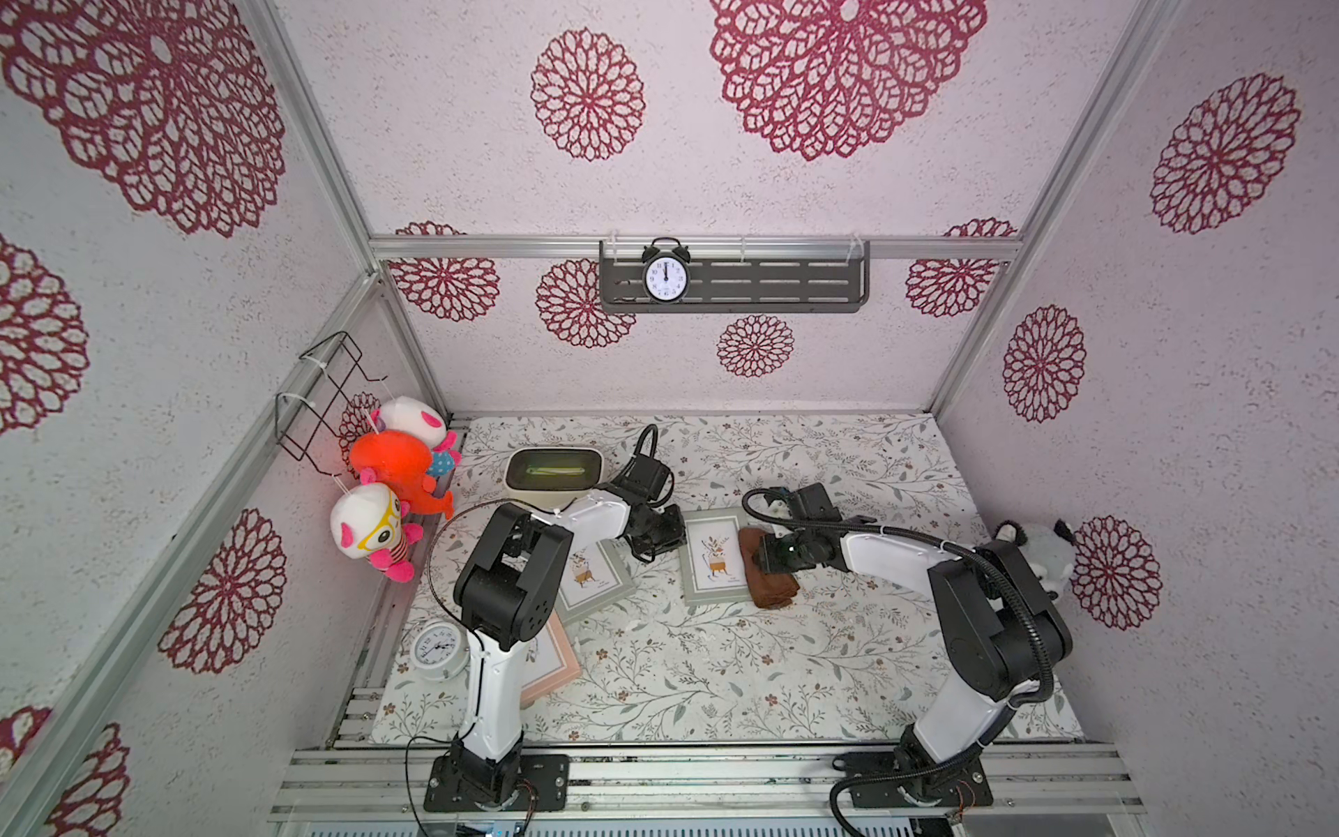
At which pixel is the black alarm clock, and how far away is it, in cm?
(665, 275), 91.3 cm
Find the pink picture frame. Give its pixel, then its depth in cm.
(551, 662), 86.2 cm
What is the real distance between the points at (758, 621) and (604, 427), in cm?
56.5
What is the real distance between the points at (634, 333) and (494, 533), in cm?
66.0
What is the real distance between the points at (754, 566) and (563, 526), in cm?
46.4
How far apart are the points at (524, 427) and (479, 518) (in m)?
0.260
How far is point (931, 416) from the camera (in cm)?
124.7
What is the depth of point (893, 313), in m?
1.081
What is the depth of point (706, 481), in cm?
112.2
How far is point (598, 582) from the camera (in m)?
0.952
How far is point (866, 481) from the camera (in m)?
1.117
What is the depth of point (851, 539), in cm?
67.9
